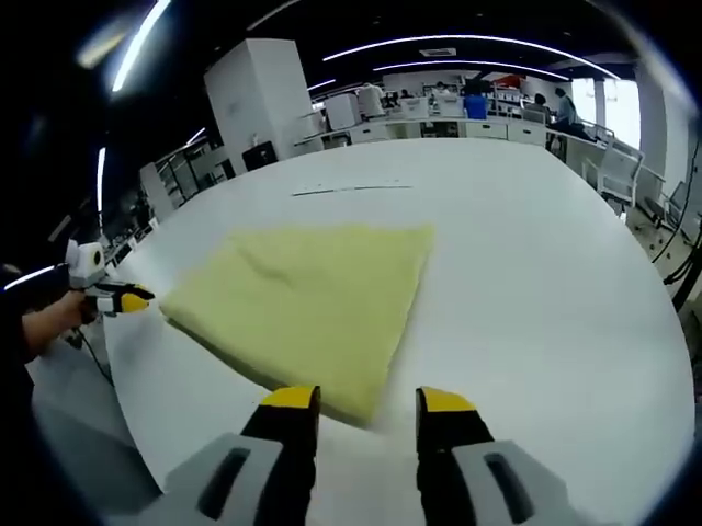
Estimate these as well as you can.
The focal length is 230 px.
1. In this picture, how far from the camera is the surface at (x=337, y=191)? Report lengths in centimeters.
about 46.7 centimeters
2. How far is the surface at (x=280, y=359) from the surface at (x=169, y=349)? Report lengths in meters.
about 0.186 meters
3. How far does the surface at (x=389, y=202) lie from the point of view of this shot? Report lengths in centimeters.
about 36.5 centimeters
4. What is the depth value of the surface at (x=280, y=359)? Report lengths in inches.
about 7.0 inches
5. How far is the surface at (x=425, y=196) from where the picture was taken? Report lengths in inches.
about 14.0 inches
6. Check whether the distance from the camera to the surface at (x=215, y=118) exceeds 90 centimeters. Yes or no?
yes
